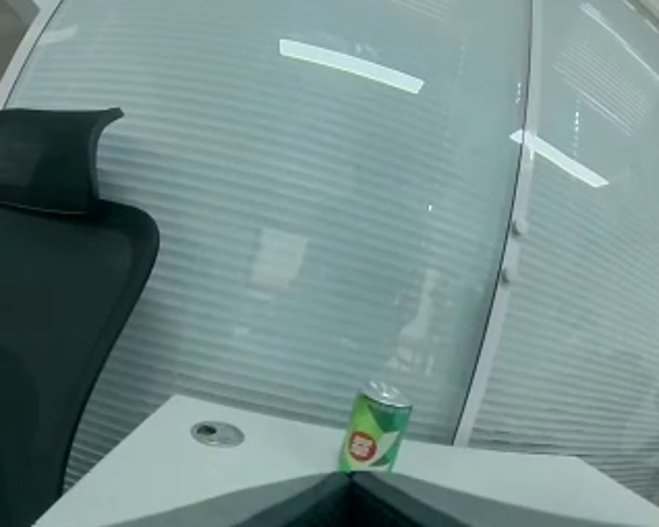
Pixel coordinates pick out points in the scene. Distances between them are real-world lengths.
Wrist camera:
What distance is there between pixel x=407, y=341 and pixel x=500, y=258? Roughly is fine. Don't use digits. Twenty-five centimetres.
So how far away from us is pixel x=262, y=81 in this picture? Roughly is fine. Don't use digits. Fifty-five centimetres.
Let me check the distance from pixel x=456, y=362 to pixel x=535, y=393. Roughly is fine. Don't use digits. Twenty-one centimetres.
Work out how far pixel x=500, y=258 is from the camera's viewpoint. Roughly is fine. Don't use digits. Fifty-six centimetres.
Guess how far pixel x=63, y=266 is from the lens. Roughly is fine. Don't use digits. Thirty-six centimetres.
